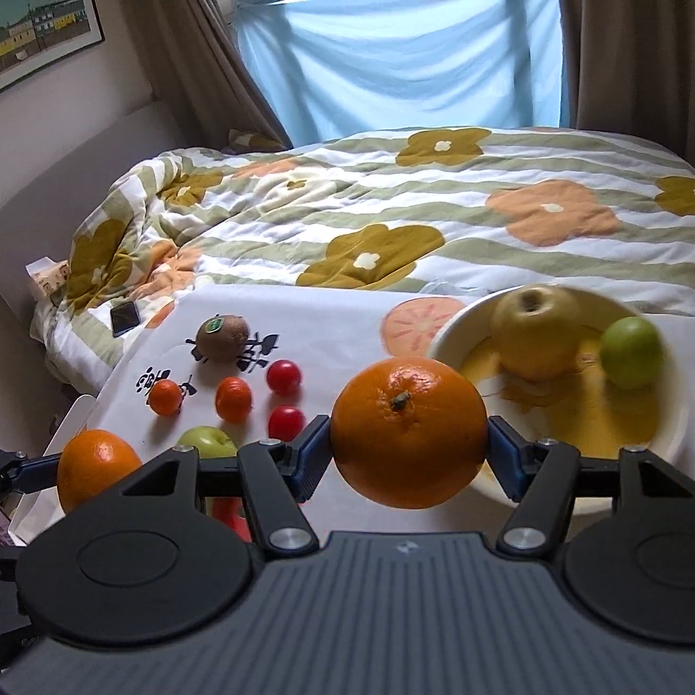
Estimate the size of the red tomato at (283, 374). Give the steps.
Actual size ≈ 3.2 cm
Edge pixels: (283, 359), (283, 395)
Size in the image = 395 - 359 = 36 px
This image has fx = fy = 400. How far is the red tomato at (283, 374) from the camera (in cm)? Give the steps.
Depth = focal length × actual size / size in the image = 400 × 3.2 / 36 = 35.6 cm
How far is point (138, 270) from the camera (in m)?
0.915
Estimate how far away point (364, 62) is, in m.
1.340
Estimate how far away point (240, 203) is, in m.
1.092
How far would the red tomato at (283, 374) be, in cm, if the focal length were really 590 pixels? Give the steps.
Depth = focal length × actual size / size in the image = 590 × 3.2 / 36 = 52.4 cm
